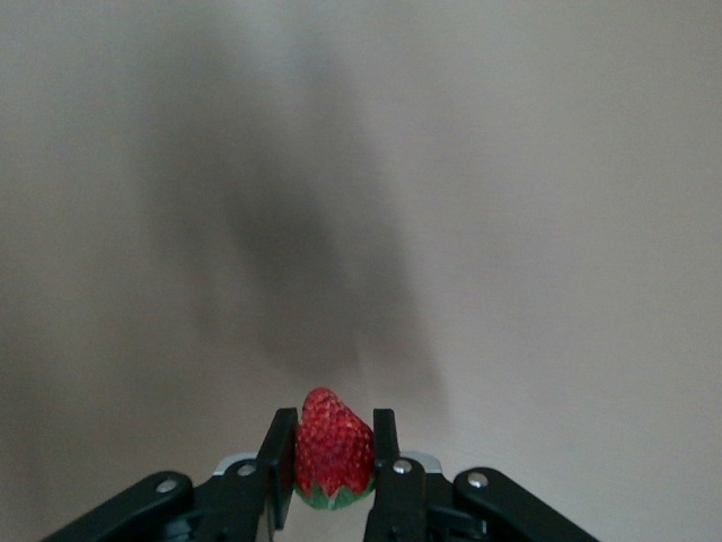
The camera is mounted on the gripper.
depth from camera for the spot at pixel (415,265)
Reply in plain English. Somewhere near 0.212 metres.
The spot at pixel (283,478) vs the spot at pixel (683,162): is the first one farther from the camera? Answer yes or no. No.
How far away does the spot at pixel (496,58) sit from the point where this was shot? Reply in plain English. 0.228 metres.
Is the gap between the camera and the spot at pixel (195,438) smaller than 0.4 metres? Answer yes or no. Yes.
how far the spot at pixel (195,438) from the spot at pixel (290,182)
Reply in plain English. Approximately 0.132 metres.
how far away is the spot at pixel (440,518) from the camera in this shot
Reply in plain English. It's 0.105 metres away.
is the spot at pixel (290,182) closer than 0.099 metres to the camera
Answer yes or no. No.
